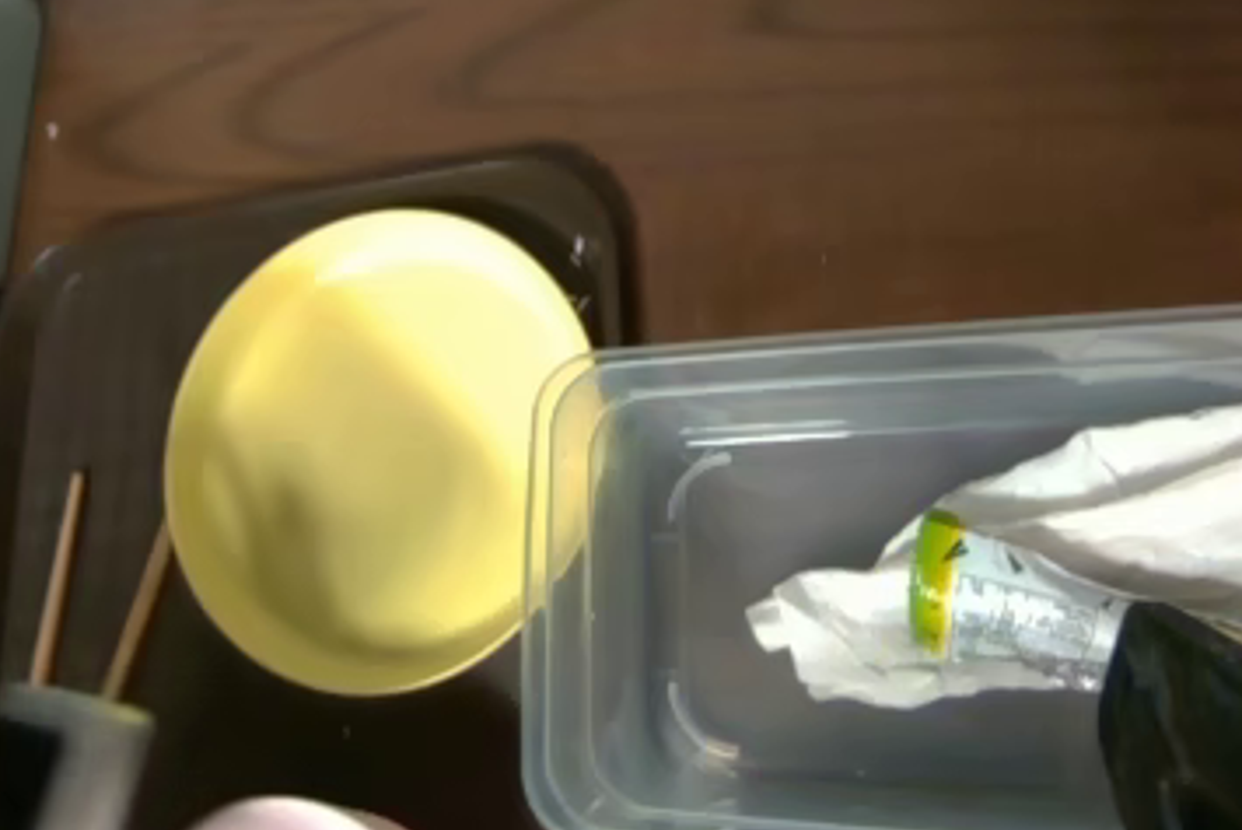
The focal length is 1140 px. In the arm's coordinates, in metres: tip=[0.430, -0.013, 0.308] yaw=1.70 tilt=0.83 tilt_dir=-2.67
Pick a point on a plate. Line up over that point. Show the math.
Plate: pixel (386, 341)
Going straight down, the gripper lands at: (859, 690)
Offset right in the image ≈ -0.176 m
Offset up in the image ≈ 0.134 m
Image right, in the arm's axes = (cos(yaw), sin(yaw)) = (cos(1.70), sin(1.70)) = (-0.129, 0.992)
Image up, in the arm's axes = (-sin(yaw), cos(yaw)) = (-0.992, -0.129)
Move = offset right · image right + offset up · image up = -0.176 · (-0.129, 0.992) + 0.134 · (-0.992, -0.129) = (-0.110, -0.192) m
Target = tip + move = (0.430, -0.013) + (-0.110, -0.192) = (0.320, -0.205) m
Length of the move = √((-0.110)² + (-0.192)²) = 0.221 m
Lined up already (within 0.02 m)? 0.221 ≥ 0.02, so no
